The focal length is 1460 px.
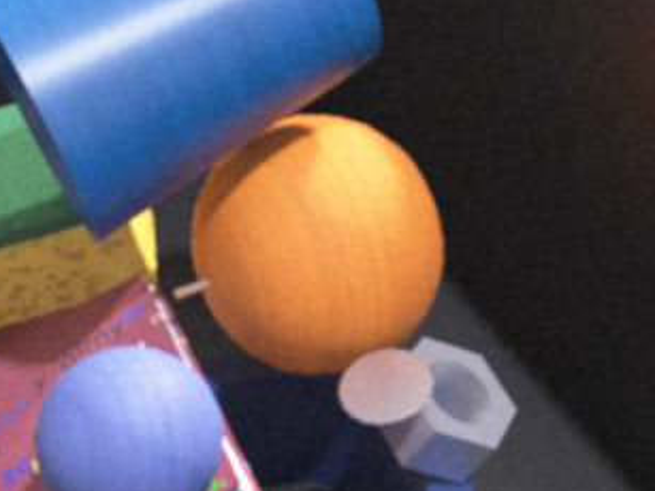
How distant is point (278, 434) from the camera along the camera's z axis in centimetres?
43.8

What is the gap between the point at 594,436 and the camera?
470mm

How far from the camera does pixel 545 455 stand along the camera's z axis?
1.521 ft

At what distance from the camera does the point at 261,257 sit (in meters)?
0.377

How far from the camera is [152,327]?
389 millimetres

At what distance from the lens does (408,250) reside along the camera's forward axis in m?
0.383

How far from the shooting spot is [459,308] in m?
0.512

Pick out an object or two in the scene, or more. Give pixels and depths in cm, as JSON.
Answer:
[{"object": "coin", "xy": [387, 387], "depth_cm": 37.8}, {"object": "cup", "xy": [178, 45], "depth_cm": 34.1}]
